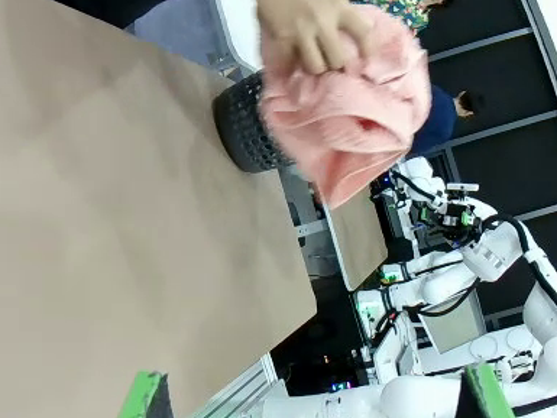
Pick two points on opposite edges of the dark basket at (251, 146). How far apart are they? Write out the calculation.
Real size ≈ 19.2 cm
Opposite edges: (233, 85), (263, 171)
Size in pixels = sqrt((263 - 233)^2 + (171 - 85)^2) = 91 px
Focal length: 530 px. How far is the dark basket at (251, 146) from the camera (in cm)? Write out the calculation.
Distance from the camera = focal length * real size / size in pixels = 530 * 19.2 / 91 = 111.8 cm
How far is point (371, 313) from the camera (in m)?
2.258
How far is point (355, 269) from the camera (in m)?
2.308
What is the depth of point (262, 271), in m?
1.058
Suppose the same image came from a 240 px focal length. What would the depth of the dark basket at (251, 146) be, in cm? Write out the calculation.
Distance from the camera = focal length * real size / size in pixels = 240 * 19.2 / 91 = 50.6 cm
